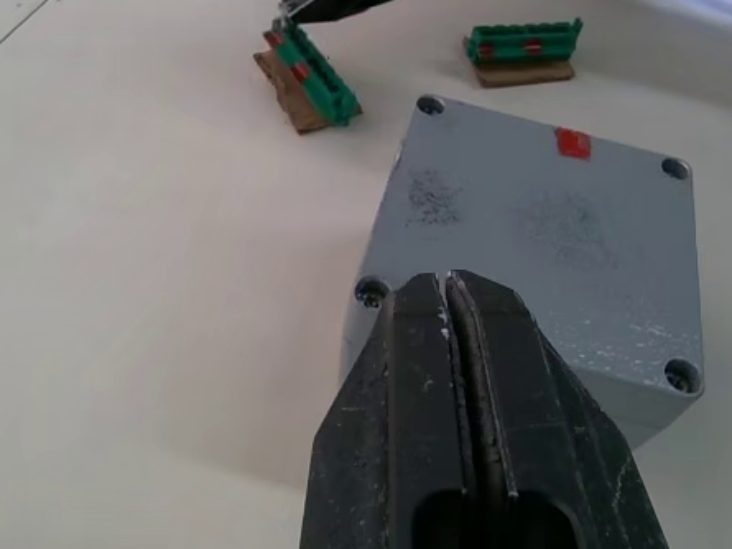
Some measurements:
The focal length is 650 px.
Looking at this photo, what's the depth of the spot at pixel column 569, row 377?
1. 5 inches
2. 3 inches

2. 3 inches

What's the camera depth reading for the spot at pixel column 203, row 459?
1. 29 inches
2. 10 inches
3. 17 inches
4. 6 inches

4. 6 inches

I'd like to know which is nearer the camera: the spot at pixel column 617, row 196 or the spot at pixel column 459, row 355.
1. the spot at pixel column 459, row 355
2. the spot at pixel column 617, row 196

1. the spot at pixel column 459, row 355

